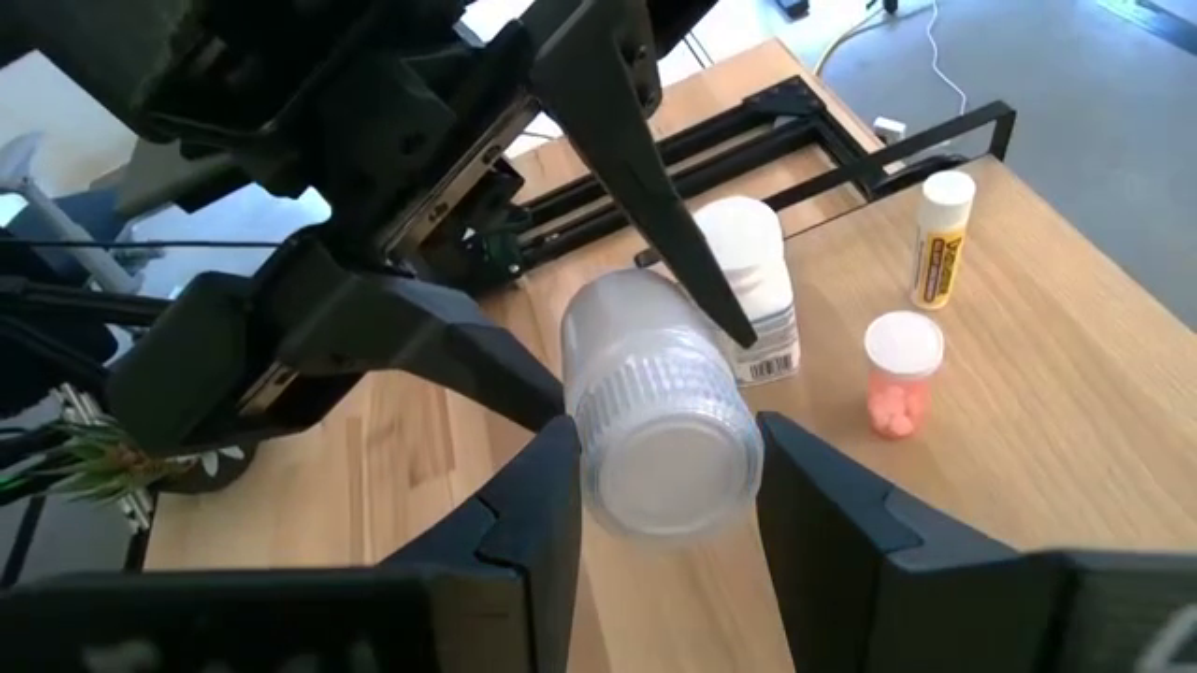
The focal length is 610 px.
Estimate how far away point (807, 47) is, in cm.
192.0
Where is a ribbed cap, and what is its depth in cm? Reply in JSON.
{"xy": [666, 440], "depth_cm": 9.7}
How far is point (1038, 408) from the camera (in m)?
0.244
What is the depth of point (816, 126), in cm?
55.4
